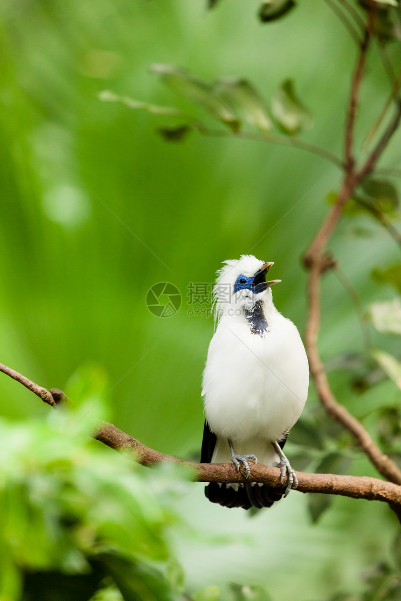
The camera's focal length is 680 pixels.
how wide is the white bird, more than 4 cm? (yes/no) yes
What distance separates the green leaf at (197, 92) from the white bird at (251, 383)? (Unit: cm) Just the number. 25.2
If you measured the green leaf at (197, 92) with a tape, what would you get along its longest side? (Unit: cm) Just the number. 8.6
